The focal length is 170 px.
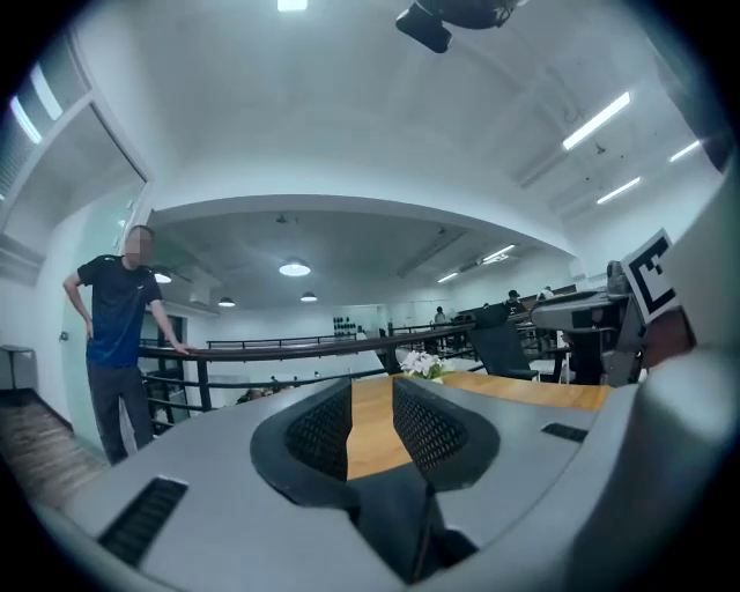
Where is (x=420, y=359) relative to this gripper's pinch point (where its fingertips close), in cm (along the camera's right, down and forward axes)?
(19.7, 21.8, 57.4)

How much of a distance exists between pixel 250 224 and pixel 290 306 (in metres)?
3.384

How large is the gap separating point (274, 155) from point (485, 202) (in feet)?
8.749

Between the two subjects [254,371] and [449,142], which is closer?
[449,142]

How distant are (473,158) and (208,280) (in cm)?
672.6

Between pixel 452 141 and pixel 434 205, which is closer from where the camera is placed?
pixel 434 205

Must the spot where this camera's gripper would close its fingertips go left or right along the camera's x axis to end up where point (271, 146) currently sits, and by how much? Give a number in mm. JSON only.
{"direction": "left", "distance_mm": 1043}

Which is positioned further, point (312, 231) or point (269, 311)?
point (269, 311)

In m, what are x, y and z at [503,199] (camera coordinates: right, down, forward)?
(2.217, -1.583, 2.291)

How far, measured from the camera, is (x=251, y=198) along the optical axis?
120.5cm

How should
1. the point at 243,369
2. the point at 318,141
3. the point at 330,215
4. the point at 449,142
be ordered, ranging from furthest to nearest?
the point at 243,369
the point at 330,215
the point at 449,142
the point at 318,141

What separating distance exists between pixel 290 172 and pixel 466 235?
4786mm

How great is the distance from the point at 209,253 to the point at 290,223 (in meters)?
2.650

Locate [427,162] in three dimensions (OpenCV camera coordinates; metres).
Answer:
(0.726, -1.699, 1.881)

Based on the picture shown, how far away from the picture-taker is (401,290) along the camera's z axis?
22.323ft

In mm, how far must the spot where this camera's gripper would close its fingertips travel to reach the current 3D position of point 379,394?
747

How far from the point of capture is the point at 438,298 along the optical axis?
6967 mm

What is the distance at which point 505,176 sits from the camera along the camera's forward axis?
2.605 metres

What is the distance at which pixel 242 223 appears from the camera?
9.957 feet

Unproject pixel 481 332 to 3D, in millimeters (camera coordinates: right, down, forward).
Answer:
(868, 304, 1220)

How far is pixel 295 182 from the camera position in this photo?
1313mm

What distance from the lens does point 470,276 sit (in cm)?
631.6

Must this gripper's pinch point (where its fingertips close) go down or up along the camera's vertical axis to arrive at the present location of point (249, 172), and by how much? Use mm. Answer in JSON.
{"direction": "up", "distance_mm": 1167}

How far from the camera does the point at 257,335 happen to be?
5393 millimetres

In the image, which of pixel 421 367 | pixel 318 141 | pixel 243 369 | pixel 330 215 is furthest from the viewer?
pixel 243 369

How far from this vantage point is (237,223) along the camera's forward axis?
118.16 inches

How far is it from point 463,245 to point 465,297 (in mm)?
2232
